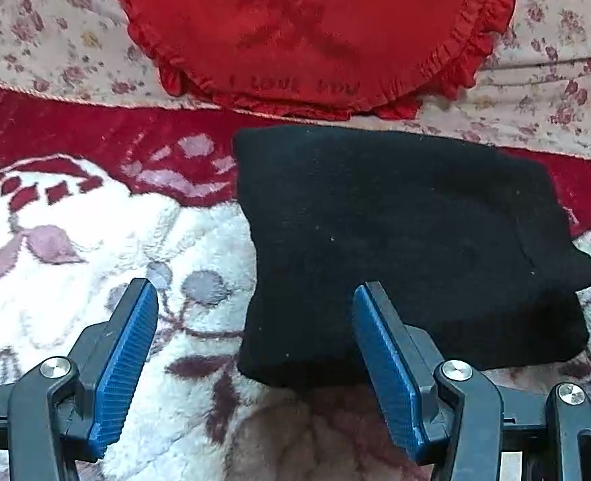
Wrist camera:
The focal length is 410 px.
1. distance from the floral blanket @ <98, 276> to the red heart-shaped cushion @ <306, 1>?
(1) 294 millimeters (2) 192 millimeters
1
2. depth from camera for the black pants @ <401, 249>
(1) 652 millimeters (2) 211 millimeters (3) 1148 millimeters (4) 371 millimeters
2
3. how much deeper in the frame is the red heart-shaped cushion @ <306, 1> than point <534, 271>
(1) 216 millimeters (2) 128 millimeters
2
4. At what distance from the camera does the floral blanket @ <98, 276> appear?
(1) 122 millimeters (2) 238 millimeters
2
